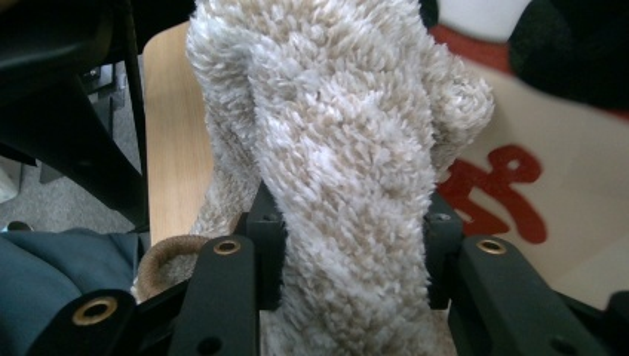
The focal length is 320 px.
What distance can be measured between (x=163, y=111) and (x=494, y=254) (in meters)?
0.319

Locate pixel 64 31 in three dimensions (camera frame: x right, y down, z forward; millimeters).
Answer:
(-170, -100, 219)

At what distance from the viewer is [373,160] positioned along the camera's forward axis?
72 mm

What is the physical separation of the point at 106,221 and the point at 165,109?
3.082ft

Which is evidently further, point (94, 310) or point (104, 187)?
point (104, 187)

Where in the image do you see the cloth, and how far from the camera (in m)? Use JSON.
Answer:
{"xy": [334, 171], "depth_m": 0.072}

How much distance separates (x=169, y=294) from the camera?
6.8cm

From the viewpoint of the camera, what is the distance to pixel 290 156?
75mm

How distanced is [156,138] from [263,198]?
258 millimetres

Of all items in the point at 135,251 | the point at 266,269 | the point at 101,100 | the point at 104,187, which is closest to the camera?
the point at 266,269

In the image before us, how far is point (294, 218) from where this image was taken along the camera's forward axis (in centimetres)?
7.4

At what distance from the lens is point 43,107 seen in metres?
0.268

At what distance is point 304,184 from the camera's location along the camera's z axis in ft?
0.240

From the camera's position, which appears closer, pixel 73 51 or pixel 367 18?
pixel 367 18

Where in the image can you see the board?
(564, 184)

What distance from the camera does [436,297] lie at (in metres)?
0.078

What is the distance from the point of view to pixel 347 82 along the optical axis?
0.242 ft

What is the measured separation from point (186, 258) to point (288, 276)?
0.164 feet

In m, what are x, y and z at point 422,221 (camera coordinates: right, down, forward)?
(0.026, 0.010, 0.076)
